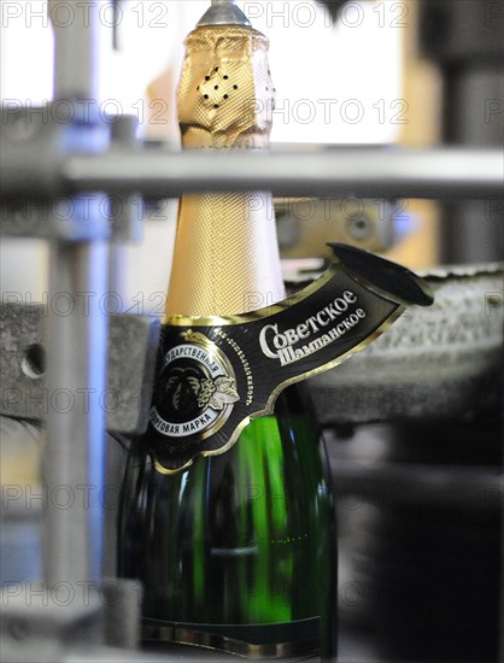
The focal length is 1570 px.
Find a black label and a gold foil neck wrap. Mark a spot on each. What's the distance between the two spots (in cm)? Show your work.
Black label: pixel (268, 353), depth ≈ 61.4 cm
Gold foil neck wrap: pixel (224, 221), depth ≈ 65.2 cm
Offset across the image ≈ 5.7 cm
Depth offset = 65.2 − 61.4 = 3.8 cm
Straight-line distance = √(offset across the image² + depth offset²) = √(5.7² + 3.8²) = 6.9 cm
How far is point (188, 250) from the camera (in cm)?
65.7
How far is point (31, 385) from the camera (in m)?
0.503
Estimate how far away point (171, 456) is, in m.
0.646
